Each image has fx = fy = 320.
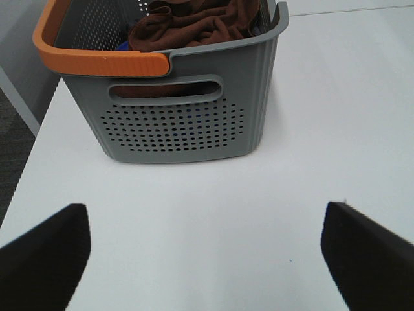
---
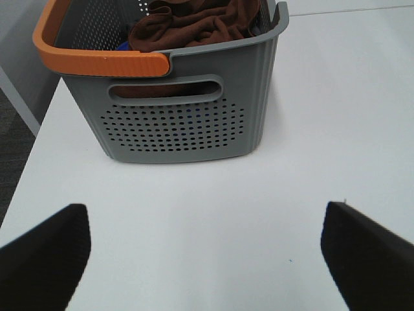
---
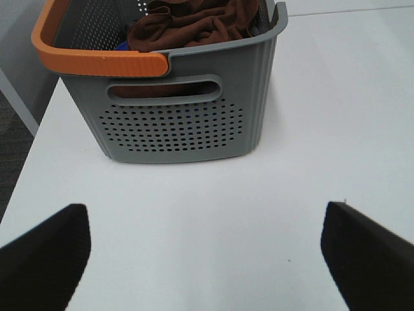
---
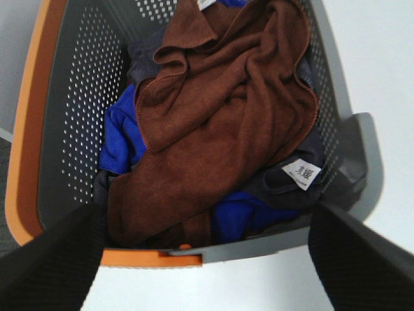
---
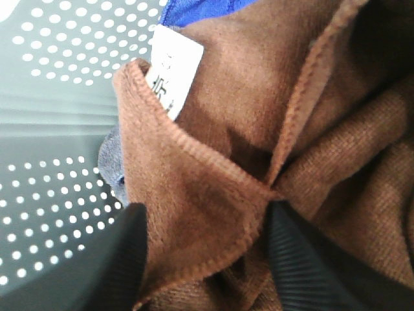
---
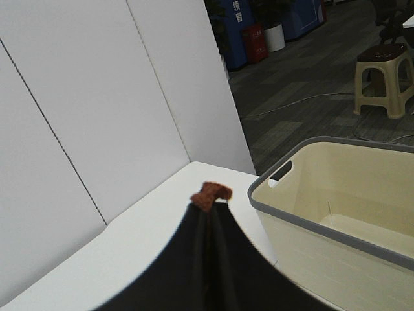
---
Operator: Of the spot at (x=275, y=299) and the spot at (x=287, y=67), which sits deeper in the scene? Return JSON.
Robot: {"result": "spot at (x=287, y=67)"}
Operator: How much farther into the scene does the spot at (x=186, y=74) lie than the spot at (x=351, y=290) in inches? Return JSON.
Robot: {"result_in": 29.8}
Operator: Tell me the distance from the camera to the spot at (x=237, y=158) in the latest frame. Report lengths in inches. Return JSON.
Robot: {"result_in": 61.2}
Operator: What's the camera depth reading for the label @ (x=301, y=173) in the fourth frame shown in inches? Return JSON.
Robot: {"result_in": 12.6}
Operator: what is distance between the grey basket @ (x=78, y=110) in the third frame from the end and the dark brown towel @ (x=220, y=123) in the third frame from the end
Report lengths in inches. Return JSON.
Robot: {"result_in": 5.9}
